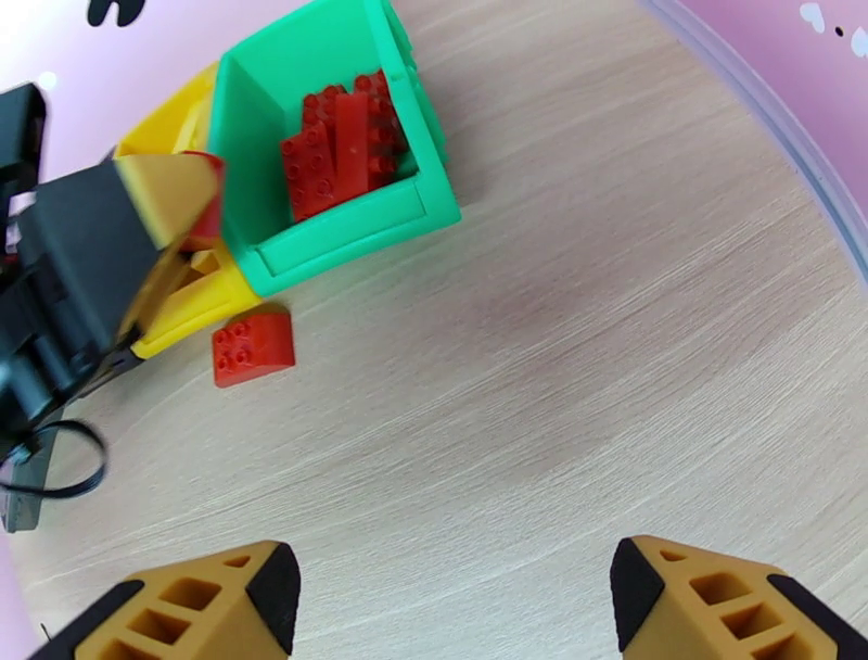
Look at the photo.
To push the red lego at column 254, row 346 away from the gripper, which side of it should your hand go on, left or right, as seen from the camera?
Right

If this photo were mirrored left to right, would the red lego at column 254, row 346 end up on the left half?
No

